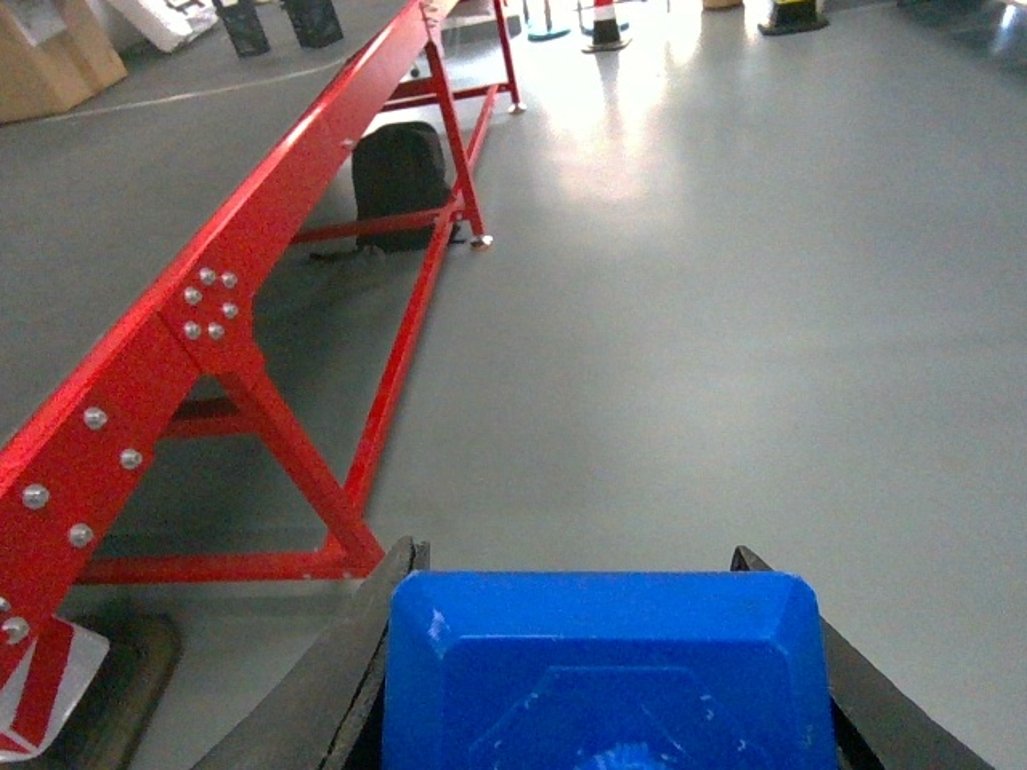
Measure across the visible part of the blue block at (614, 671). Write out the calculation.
Physical span ~ 4.4 cm
Edges: (387, 671), (825, 671)
Span in pixels = 825 - 387 = 438 px
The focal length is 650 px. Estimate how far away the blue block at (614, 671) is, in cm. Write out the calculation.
Distance = focal length * physical span / span in pixels = 650 * 4.4 / 438 = 6.5 cm
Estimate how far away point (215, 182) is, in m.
0.924
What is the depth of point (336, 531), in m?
1.088
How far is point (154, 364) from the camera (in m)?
0.663
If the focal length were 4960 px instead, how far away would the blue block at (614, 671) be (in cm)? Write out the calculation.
Distance = focal length * physical span / span in pixels = 4960 * 4.4 / 438 = 49.8 cm
